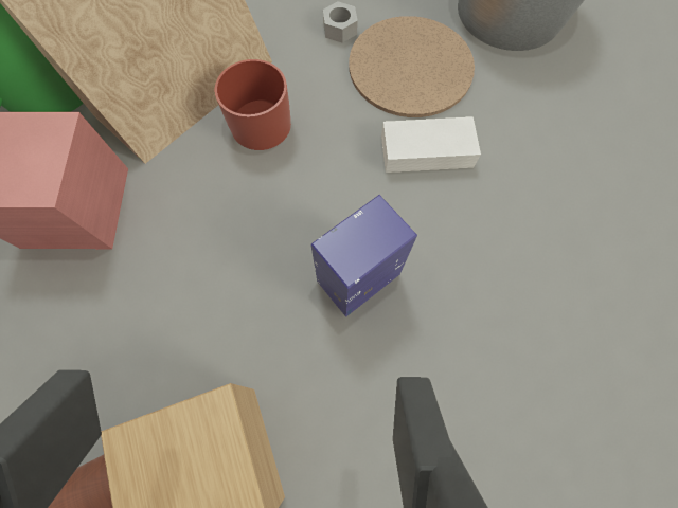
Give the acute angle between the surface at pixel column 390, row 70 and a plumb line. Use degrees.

90

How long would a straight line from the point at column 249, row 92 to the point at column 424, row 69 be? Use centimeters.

13.4

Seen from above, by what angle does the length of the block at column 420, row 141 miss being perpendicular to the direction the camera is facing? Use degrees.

4

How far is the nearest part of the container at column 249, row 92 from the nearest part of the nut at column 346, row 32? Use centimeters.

7.3

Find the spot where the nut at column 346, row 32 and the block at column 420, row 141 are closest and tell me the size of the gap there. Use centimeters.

9.3

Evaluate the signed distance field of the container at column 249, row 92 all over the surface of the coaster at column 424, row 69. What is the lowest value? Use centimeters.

5.5

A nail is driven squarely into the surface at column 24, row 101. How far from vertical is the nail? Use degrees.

84

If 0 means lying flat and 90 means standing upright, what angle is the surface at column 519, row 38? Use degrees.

81

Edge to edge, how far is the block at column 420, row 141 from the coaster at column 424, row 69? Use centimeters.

1.4

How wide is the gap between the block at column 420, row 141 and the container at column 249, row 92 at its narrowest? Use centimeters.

6.6

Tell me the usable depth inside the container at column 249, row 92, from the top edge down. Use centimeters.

3.7

